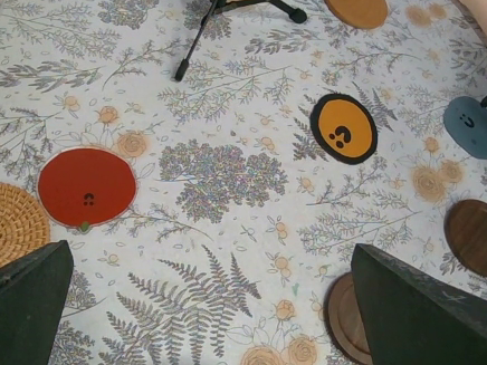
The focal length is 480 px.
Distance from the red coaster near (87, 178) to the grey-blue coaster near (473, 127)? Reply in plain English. Straight-line distance, the grey-blue coaster near (473, 127) to the red coaster near (87, 178): 472 millimeters.
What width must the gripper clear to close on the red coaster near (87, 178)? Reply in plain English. The true width of the red coaster near (87, 178) is 84 millimeters.
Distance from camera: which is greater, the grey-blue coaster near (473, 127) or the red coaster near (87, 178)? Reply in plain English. Between the grey-blue coaster near (473, 127) and the red coaster near (87, 178), the more distant from the lens is the grey-blue coaster.
